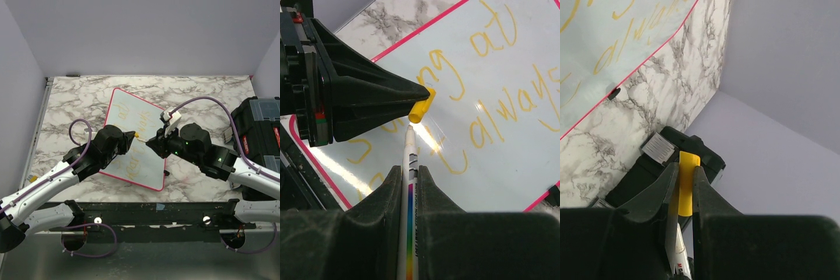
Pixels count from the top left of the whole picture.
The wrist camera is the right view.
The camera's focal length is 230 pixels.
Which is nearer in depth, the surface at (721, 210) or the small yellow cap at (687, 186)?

The surface at (721, 210), it seems.

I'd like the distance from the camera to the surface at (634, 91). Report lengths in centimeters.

Looks like 45.2 cm.

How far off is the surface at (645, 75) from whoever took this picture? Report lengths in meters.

About 0.455 m from the camera.

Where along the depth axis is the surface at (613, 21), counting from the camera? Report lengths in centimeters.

16.2 cm from the camera.

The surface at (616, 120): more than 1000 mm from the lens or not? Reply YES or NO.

NO.

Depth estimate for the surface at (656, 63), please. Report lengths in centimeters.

I'd estimate 46.4 cm.

